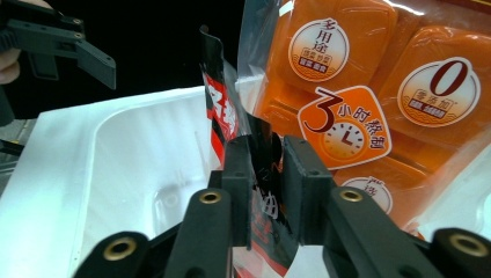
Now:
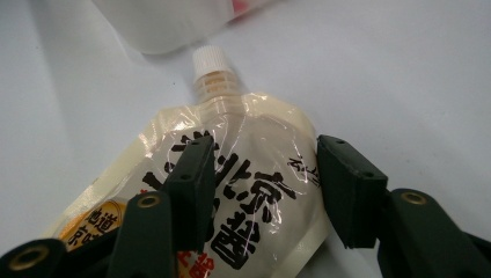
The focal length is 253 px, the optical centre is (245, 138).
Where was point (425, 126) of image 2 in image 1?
out of view
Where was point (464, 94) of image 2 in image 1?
out of view
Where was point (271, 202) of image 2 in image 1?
moved
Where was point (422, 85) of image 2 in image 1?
out of view
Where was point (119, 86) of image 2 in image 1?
out of view
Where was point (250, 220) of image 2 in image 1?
moved
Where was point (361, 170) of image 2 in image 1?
on the gripper
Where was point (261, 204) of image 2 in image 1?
moved
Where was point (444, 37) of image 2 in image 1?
out of view
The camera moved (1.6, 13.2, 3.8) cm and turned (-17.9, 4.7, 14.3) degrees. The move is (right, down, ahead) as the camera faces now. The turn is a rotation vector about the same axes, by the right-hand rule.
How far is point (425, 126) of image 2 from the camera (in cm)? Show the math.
Match in image 1: out of view, so can't triangulate
Depth ≈ 11.4 cm
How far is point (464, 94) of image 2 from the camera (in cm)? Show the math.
Match in image 1: out of view, so can't triangulate
Depth ≈ 11.9 cm
